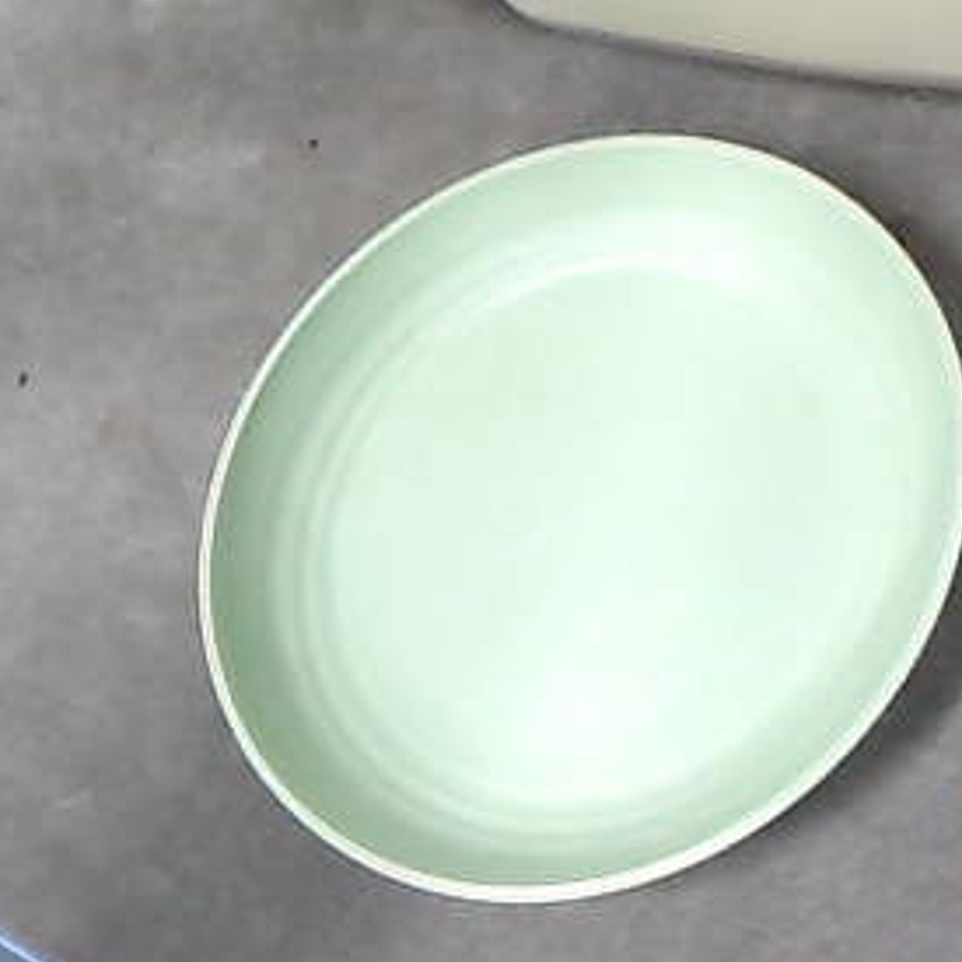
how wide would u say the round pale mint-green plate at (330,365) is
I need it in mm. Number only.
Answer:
195
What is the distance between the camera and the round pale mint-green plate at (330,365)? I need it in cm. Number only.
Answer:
42.8
